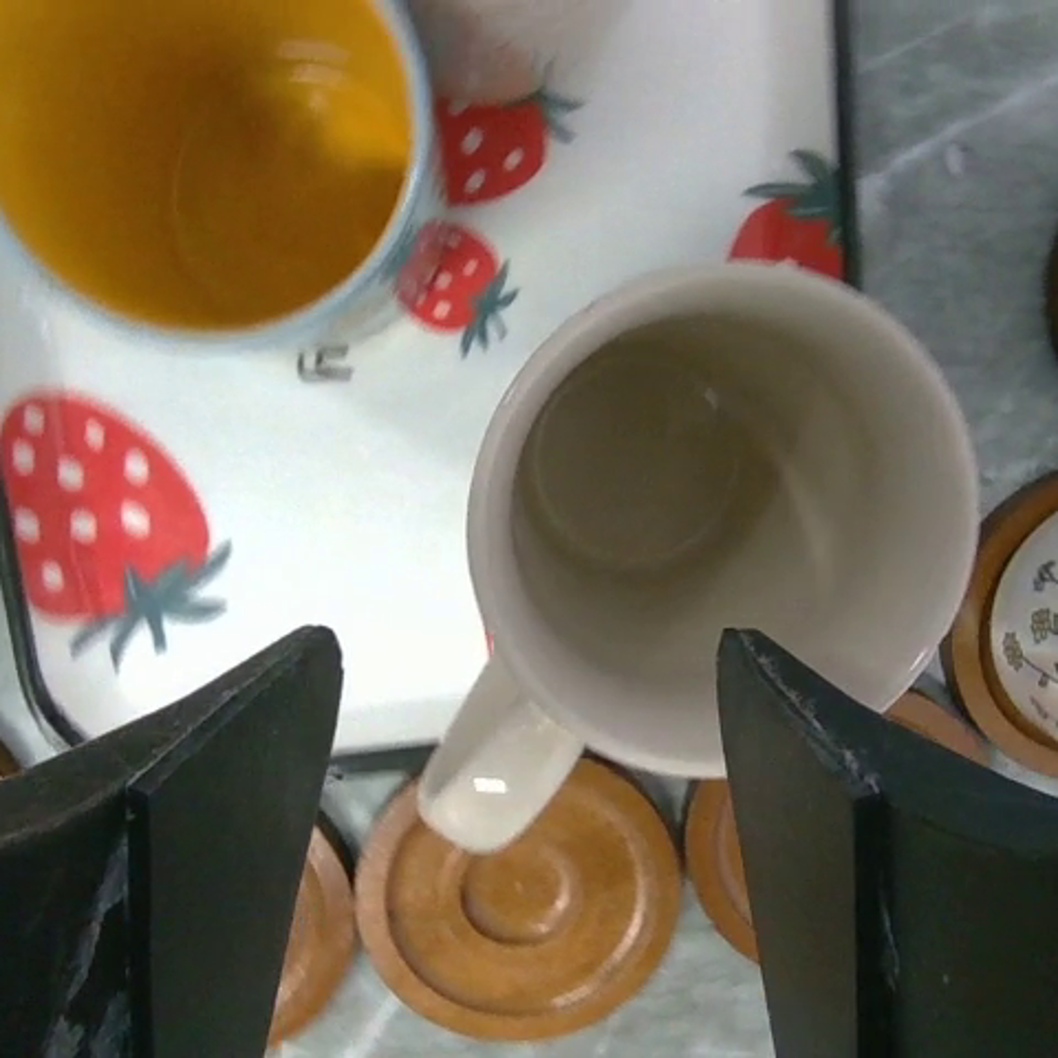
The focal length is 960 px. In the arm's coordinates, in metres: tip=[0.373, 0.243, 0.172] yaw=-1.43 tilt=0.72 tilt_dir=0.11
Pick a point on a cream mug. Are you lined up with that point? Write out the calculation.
Cream mug: at (724, 483)
Spot straight below the gripper: (529, 600)
Gap right in the picture ≈ 0.059 m
Gap up in the picture ≈ 0.009 m
Picture right, in the arm's axes = (cos(yaw), sin(yaw)) = (cos(-1.43), sin(-1.43)) = (0.140, -0.990)
Picture up, in the arm's axes = (-sin(yaw), cos(yaw)) = (0.990, 0.140)
Move = gap right × picture right + gap up × picture up = 0.059 × (0.140, -0.990) + 0.009 × (0.990, 0.140) = (0.017, -0.057) m
New position = tip + move = (0.373, 0.243) + (0.017, -0.057) = (0.390, 0.186) m
Distance to move = √(0.017² + (-0.057)²) = 0.059 m
Lined up (within 0.02 m)? 0.059 ≥ 0.02, so no
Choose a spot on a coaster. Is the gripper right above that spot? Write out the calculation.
Coaster: at (516, 937)
Spot straight below the gripper: (529, 600)
Gap right in the picture ≈ -0.008 m
Gap up in the picture ≈ -0.149 m
Picture right, in the arm's axes = (cos(yaw), sin(yaw)) = (cos(-1.43), sin(-1.43)) = (0.140, -0.990)
Picture up, in the arm's axes = (-sin(yaw), cos(yaw)) = (0.990, 0.140)
Move = gap right × picture right + gap up × picture up = -0.008 × (0.140, -0.990) + (-0.149) × (0.990, 0.140) = (-0.149, -0.013) m
New position = tip + move = (0.373, 0.243) + (-0.149, -0.013) = (0.224, 0.230) m
Distance to move = √((-0.149)² + (-0.013)²) = 0.150 m
Lined up (within 0.02 m)? 0.150 ≥ 0.02, so no
